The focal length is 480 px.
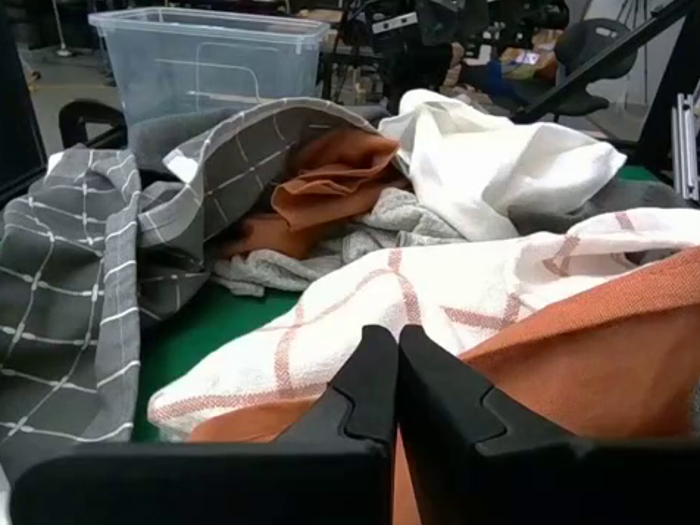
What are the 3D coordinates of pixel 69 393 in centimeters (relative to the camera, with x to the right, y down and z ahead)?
(-15.0, 7.0, 25.2)

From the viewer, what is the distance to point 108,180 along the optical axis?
0.363m

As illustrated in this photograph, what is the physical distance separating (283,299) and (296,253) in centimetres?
3.9

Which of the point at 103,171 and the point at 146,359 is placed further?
the point at 103,171

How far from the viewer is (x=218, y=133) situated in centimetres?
32.3

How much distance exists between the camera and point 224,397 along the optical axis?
20.1cm

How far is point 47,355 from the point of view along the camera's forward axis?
271 mm

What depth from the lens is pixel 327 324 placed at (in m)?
0.220

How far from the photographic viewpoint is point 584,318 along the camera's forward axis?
0.135m

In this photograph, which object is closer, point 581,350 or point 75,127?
point 581,350

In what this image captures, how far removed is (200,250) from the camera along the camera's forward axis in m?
0.334

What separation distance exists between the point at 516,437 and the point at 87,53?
5054mm

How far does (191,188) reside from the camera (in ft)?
0.996

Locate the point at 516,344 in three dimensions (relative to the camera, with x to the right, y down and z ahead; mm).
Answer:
(50, 25, 142)

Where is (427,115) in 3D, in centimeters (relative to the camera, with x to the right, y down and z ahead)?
(6.9, -13.1, 42.7)

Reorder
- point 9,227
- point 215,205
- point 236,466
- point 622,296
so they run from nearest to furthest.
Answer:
point 236,466
point 622,296
point 9,227
point 215,205

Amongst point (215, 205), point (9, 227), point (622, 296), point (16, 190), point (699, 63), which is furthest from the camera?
point (699, 63)

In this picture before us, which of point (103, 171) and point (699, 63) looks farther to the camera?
point (699, 63)

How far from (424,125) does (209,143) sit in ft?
0.624

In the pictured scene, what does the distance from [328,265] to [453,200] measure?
10.8cm

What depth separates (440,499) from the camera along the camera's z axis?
7.1 centimetres

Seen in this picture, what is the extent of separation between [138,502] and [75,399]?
257 mm

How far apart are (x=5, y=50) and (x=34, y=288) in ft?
5.444
